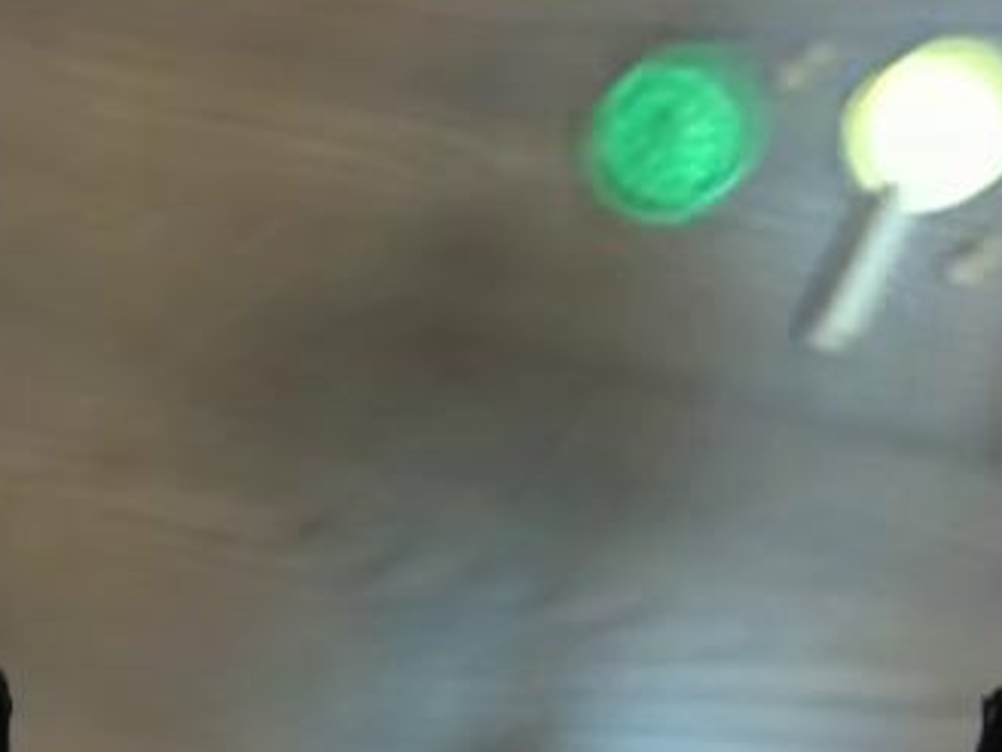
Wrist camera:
> In a mirrored copy of the camera image, which side of the white handle would the round green ridged disc appear on: right or left?
Right.
> As a diptych made by cutting this image in two, which panel omits the round green ridged disc, right or left?
Left.
> Pushing it away from the image centre, which direction does the white handle go: left or right?
Right.
